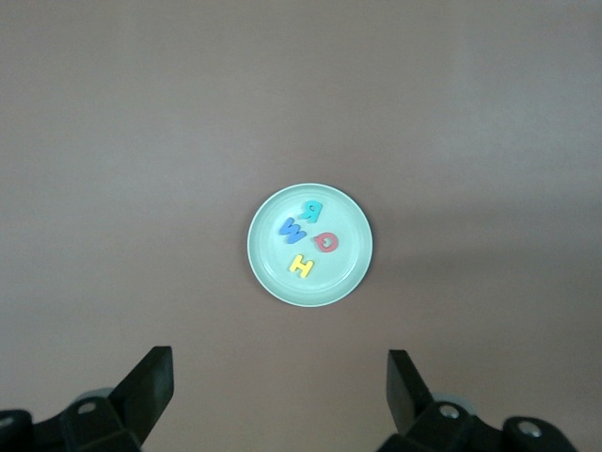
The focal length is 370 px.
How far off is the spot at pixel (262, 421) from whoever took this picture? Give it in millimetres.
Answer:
651 mm
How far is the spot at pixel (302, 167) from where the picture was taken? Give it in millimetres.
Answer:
598 mm
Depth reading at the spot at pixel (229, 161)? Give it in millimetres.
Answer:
598 mm
